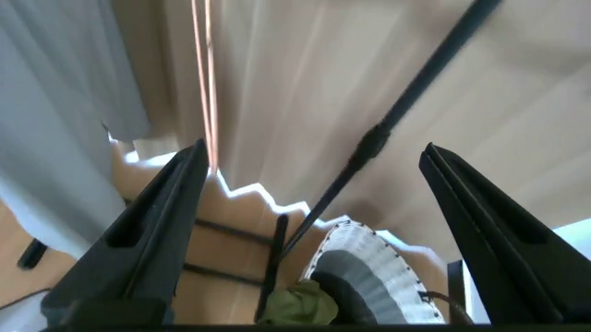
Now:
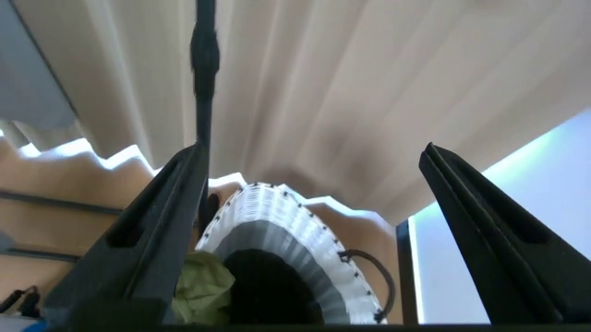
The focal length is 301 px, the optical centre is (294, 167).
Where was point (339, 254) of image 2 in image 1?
[420, 293]
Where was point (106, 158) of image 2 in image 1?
hidden
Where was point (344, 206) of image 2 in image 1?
[400, 240]
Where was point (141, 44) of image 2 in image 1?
[268, 97]
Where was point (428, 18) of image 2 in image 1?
[525, 99]
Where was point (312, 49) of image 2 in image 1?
[413, 113]
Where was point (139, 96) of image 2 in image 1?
[248, 133]
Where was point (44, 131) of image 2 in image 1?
[152, 151]
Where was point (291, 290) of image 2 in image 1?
[359, 317]
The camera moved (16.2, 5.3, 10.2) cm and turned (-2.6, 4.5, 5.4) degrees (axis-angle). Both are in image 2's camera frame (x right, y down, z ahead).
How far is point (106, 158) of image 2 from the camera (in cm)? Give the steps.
In image 1: hidden, so can't triangulate
Estimated depth ~ 92.2 cm
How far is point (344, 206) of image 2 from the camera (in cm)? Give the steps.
In image 1: (400, 240)
Lens distortion: small
Without the rotation = (400, 240) rotated by (2.6, -4.5, -5.4) degrees = (379, 215)
Parallax in x = 379 - 344 = 35 px
Pixels from centre = 379 - 294 = 85 px
Depth = (focal length * move right - pixels from centre * move ahead) / parallax = (301 * 16.2 - 85 * 10.2) / 35 = (4876.2 - 867) / 35 = 4009.2 / 35 = 114.5 cm
